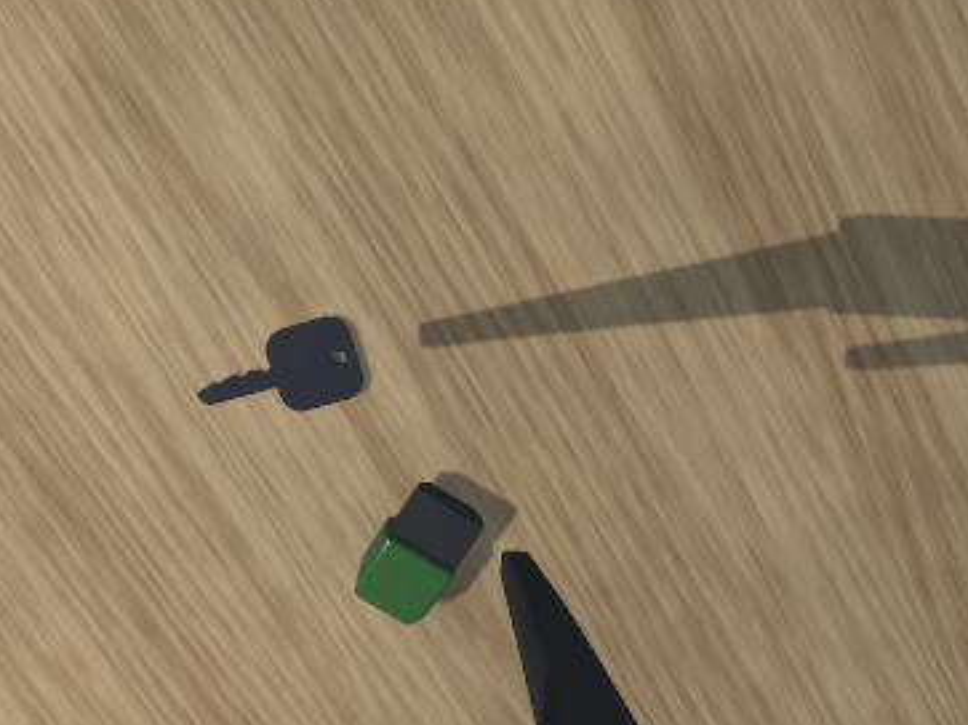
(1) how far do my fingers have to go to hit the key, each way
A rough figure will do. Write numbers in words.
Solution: One centimetre to the right, one centimetre up, ten centimetres forward.
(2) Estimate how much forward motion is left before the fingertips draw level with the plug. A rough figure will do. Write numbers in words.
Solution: Nine centimetres.
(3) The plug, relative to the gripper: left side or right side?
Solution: Right.
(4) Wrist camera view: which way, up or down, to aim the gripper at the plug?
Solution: Down.
